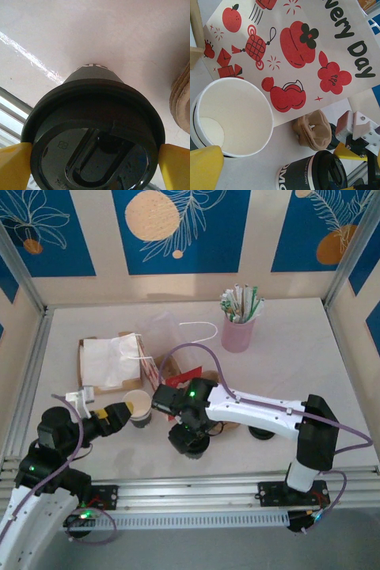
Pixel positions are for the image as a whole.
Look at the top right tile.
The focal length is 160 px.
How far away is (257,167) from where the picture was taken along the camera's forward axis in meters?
0.297

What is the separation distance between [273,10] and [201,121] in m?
0.185

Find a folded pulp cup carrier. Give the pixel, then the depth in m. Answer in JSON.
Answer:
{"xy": [315, 128], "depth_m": 0.432}

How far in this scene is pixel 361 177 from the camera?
22.71 inches

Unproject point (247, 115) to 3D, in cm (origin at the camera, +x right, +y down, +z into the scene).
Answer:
(-5.1, 2.9, 22.0)

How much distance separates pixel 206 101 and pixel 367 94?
2.600 ft

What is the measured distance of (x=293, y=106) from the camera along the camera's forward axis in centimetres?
22.2

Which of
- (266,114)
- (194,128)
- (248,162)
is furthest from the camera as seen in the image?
(248,162)

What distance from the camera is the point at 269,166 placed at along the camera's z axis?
1.038 ft

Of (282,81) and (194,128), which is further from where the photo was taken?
(282,81)

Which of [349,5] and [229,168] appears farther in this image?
[229,168]

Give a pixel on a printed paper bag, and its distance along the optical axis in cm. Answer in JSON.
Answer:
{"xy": [301, 52], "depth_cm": 19.6}

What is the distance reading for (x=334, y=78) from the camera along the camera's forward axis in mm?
180

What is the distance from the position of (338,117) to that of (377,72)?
1.667ft

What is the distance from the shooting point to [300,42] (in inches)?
7.59

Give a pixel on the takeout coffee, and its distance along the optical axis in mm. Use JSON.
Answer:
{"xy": [230, 114], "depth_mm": 234}

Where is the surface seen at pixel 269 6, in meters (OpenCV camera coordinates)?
(-0.020, -0.114, 0.202)

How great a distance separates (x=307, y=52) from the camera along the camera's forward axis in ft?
0.629

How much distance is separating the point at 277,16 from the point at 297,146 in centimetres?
30.5

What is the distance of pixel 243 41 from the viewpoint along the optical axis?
241 millimetres
